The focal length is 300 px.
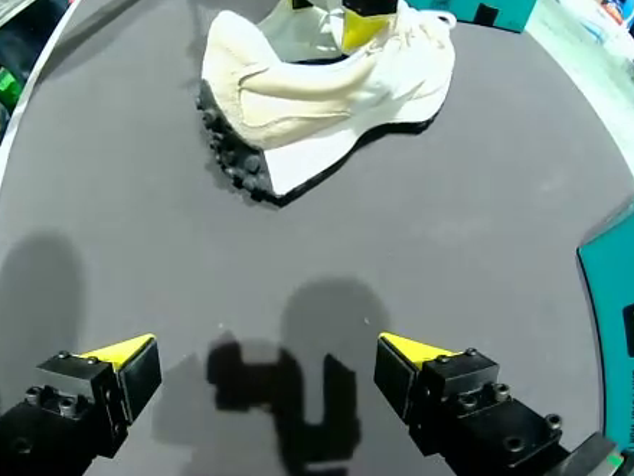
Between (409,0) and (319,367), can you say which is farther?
(409,0)

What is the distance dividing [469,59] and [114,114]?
458 mm

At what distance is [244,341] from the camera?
0.625ft

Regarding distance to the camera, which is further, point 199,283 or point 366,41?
point 199,283

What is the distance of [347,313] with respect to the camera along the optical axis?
0.204m

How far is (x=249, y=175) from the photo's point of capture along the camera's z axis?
21.1 cm

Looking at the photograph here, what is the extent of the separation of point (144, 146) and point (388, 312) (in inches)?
9.85

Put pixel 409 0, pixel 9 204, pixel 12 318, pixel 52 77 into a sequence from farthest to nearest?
pixel 409 0, pixel 52 77, pixel 9 204, pixel 12 318

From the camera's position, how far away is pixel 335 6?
200 millimetres

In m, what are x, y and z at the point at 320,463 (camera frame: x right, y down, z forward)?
(0.009, 0.150, 0.164)

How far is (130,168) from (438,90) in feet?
0.965

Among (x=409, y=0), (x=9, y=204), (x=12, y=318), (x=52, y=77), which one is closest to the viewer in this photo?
(x=12, y=318)

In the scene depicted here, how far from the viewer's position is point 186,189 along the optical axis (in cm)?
22.7

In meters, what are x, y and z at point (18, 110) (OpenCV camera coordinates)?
(-0.437, -0.195, 0.258)

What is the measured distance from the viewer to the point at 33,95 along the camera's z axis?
26.7 centimetres

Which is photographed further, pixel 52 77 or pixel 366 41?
pixel 52 77

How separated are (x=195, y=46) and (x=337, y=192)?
26.1 centimetres

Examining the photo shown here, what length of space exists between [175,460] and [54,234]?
22.0 cm

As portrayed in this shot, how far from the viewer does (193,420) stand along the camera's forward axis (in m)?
0.166

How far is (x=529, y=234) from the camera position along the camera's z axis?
0.800 ft

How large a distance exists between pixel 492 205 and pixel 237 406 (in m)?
0.265

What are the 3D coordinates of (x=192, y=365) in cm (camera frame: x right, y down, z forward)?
(-8.1, 8.7, 18.0)

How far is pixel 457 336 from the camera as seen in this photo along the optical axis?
20.4 cm
